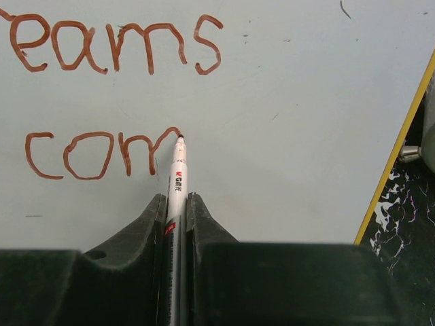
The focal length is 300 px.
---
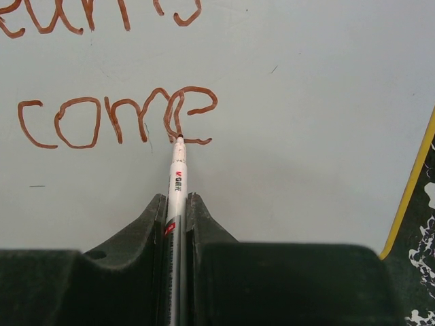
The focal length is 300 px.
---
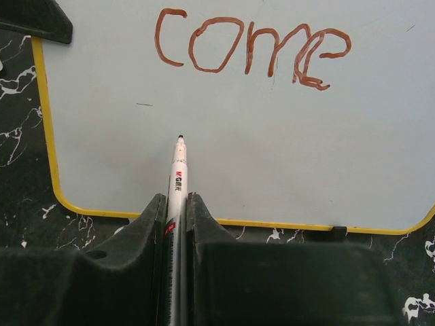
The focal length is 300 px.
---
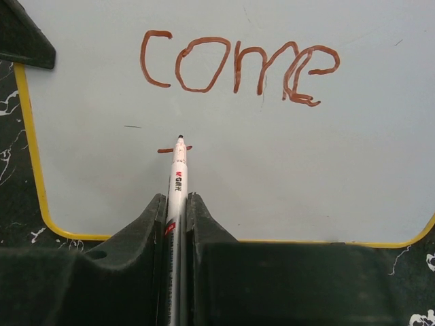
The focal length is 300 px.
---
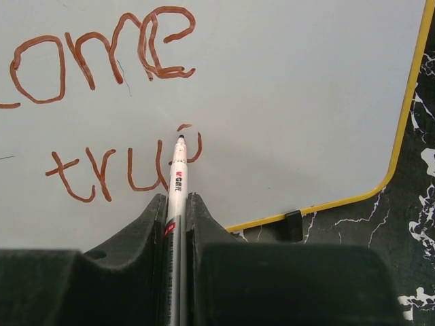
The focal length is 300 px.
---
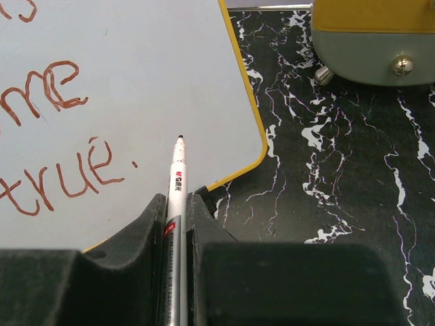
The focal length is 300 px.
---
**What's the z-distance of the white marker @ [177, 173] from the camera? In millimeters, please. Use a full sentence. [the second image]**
Looking through the camera, the white marker @ [177, 173] is about 153 mm away.

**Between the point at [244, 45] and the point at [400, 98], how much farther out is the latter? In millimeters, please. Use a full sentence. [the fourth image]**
The point at [400, 98] sits deeper in the scene than the point at [244, 45], by 28 mm.

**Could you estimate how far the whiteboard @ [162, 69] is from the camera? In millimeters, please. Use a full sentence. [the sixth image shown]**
From the lens, the whiteboard @ [162, 69] is about 265 mm away.

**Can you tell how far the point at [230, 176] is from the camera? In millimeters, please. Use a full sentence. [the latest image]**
Measured from the camera, the point at [230, 176] is 318 mm away.

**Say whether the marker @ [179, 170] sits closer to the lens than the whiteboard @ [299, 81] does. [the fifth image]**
Yes

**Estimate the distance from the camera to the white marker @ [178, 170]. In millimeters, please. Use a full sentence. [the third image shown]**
The white marker @ [178, 170] has a depth from the camera of 159 mm.

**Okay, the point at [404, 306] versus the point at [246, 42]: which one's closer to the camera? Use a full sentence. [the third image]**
Checking the point at [404, 306] against the point at [246, 42], the one with less depth is the point at [404, 306].

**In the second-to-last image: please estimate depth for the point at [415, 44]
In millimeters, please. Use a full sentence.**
The point at [415, 44] has a depth from the camera of 199 mm.

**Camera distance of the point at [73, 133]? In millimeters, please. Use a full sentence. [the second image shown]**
In camera coordinates, the point at [73, 133] has a depth of 184 mm.

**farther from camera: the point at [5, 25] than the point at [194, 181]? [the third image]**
No

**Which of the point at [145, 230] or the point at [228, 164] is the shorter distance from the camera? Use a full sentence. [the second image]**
Of the point at [145, 230] and the point at [228, 164], the one in front from the camera's view is the point at [145, 230].

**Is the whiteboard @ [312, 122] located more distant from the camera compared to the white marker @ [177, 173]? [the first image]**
Yes

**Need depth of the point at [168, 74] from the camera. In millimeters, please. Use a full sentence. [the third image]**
The point at [168, 74] is at a depth of 199 mm.

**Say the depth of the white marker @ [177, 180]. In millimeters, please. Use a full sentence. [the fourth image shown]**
The photo places the white marker @ [177, 180] at a depth of 151 mm.

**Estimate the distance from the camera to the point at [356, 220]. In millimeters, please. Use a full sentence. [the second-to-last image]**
The point at [356, 220] has a depth from the camera of 283 mm.

